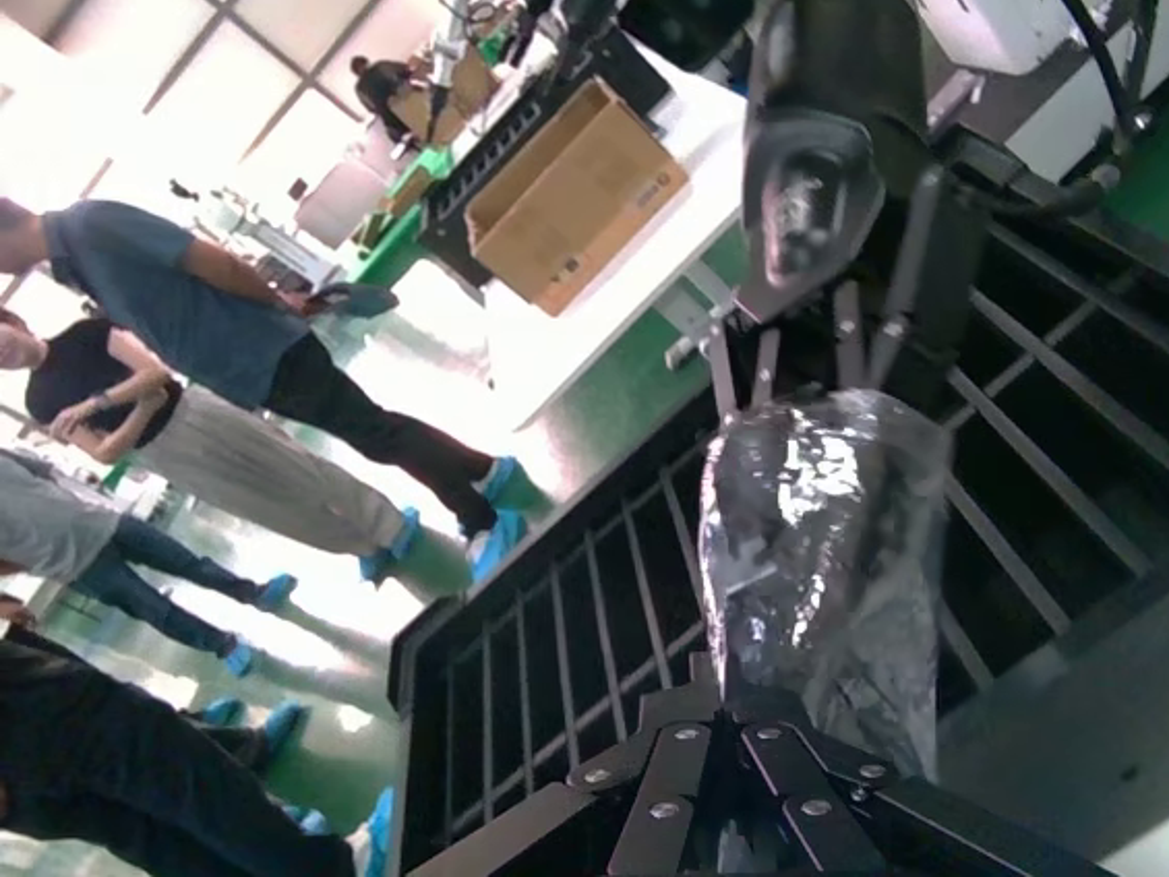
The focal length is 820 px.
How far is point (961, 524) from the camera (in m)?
0.401
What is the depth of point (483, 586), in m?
0.627
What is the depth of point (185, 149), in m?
5.883
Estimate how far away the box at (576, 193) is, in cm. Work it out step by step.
Real size: about 29.6 cm
Endpoints: (496, 276), (642, 126)
Apparent size = sqrt((642 - 496)^2 + (276 - 126)^2) = 209 px
Depth = focal length * real size / apparent size = 820 * 29.6 / 209 = 116.1 cm
